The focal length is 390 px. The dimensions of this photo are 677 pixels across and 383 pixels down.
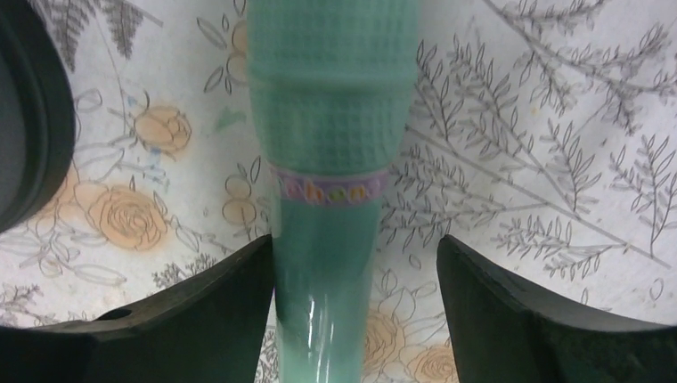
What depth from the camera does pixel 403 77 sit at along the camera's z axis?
0.12 metres

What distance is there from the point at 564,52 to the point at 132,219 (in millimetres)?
165

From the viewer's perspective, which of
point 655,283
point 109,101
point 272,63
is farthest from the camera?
point 655,283

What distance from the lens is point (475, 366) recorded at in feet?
0.32

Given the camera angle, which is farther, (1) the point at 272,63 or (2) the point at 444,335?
(2) the point at 444,335

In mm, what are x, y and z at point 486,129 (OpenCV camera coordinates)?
(52, -22, 132)

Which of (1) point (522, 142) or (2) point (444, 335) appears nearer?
(1) point (522, 142)

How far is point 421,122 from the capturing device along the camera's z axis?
0.13m

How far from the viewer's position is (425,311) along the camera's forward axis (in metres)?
0.16

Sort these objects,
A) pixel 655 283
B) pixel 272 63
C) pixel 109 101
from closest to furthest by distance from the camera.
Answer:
1. pixel 272 63
2. pixel 109 101
3. pixel 655 283

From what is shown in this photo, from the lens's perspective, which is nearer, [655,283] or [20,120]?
[20,120]

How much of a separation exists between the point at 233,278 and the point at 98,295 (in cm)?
9.7

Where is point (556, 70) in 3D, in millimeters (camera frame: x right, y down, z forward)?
(72, -40, 124)

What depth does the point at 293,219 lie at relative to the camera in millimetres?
125

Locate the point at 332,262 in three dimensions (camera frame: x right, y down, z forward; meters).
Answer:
(-0.002, 0.024, 0.130)

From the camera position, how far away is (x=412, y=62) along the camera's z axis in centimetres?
11.9

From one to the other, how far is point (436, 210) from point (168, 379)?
10.4 centimetres

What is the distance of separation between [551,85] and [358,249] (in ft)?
0.28

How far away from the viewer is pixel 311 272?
131 millimetres

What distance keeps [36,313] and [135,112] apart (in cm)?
10.4

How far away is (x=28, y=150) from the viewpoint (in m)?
0.13

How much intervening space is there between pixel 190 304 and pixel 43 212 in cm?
10.6

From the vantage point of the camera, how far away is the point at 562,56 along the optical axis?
0.402 ft
